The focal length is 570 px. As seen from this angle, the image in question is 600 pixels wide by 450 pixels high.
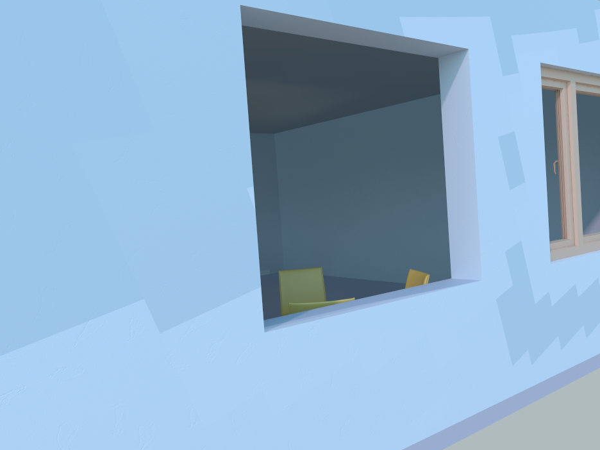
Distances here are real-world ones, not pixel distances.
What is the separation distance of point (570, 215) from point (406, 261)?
156 inches

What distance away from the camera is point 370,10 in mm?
2619

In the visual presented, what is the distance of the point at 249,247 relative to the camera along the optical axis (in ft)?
7.15

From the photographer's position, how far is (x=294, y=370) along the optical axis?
90.9 inches

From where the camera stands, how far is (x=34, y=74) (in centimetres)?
170

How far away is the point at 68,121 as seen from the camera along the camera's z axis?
1.76 meters

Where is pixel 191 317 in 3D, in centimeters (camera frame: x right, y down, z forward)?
(-39, 33, 202)

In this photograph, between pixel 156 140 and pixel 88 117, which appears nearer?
pixel 88 117

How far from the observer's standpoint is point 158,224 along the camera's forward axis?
1.94 meters

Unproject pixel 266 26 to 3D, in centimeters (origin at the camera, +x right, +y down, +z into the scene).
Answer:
(-14, -86, 246)

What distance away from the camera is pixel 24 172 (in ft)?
5.51

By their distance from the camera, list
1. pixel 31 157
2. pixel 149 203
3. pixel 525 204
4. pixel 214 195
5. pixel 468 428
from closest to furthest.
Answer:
pixel 31 157, pixel 149 203, pixel 214 195, pixel 468 428, pixel 525 204

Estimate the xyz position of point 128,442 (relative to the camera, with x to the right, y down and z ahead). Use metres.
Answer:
(-0.57, 0.72, 1.86)

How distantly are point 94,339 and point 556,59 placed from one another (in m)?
3.31

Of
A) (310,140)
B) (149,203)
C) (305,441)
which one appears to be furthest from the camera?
(310,140)

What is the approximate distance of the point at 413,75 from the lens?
616 centimetres

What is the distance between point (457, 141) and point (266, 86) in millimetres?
3372

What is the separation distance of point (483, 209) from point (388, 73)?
318 centimetres

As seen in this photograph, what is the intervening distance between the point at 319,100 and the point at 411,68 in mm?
1695

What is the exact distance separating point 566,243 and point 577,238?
12cm

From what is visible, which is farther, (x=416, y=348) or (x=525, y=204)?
(x=525, y=204)

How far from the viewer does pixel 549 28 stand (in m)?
3.65

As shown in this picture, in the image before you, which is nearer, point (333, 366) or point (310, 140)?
point (333, 366)
